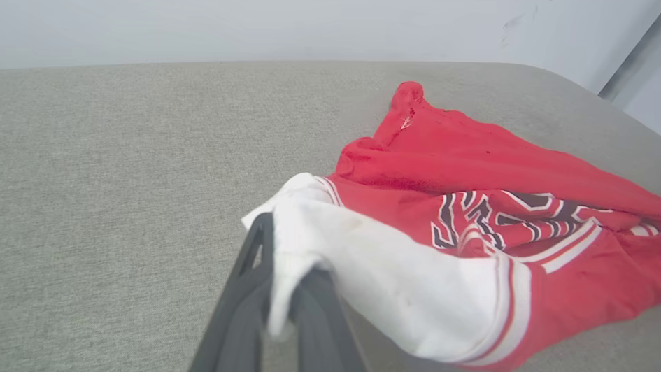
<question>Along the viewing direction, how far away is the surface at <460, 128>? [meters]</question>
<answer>0.358</answer>
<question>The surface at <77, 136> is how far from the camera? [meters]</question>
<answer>0.273</answer>
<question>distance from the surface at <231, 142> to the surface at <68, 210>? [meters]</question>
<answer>0.137</answer>
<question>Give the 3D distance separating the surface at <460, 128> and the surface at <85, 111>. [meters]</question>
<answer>0.366</answer>
